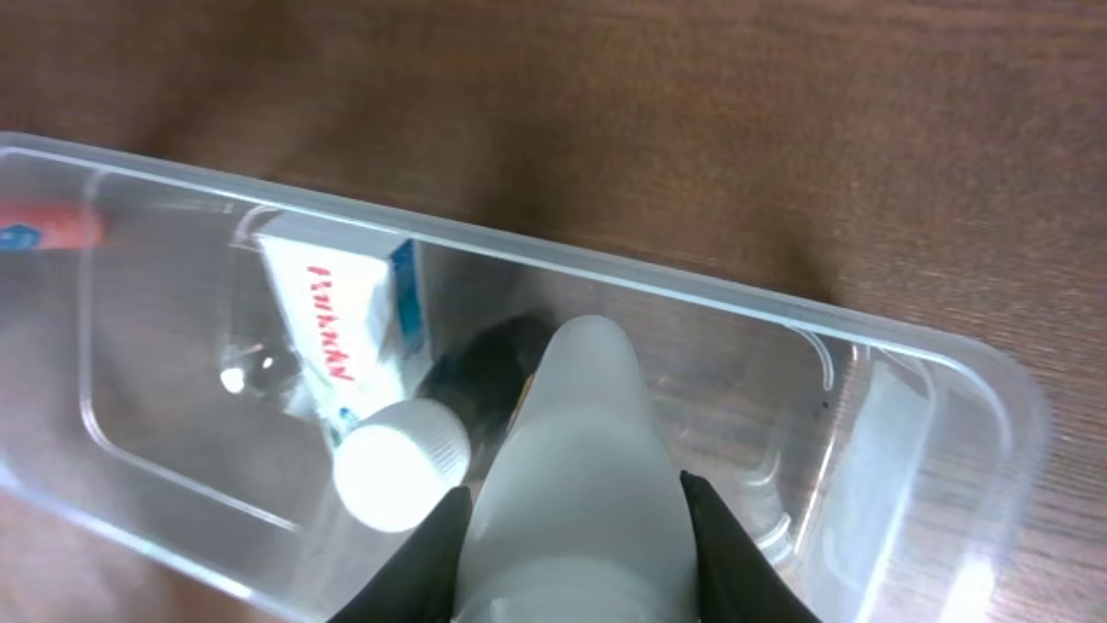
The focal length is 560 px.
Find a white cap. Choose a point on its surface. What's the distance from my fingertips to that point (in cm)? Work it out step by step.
Where the fingertips would meet: at (547, 515), depth ≈ 9.5 cm
White cap: at (402, 456), depth ≈ 13.8 cm
Ahead = object depth − fingertip depth = 13.8 − 9.5 = 4.3 cm
Right of the fingertips ≈ -3.6 cm
Down from the fingertips ≈ 0.1 cm
Total distance = √(ahead² + right² + down²) = √(4.3² + (-3.6)² + 0.1²) = 5.6 cm
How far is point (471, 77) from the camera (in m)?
0.239
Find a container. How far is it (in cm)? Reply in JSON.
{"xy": [858, 424], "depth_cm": 21.5}
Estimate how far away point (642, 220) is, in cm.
22.7
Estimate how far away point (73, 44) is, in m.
0.300
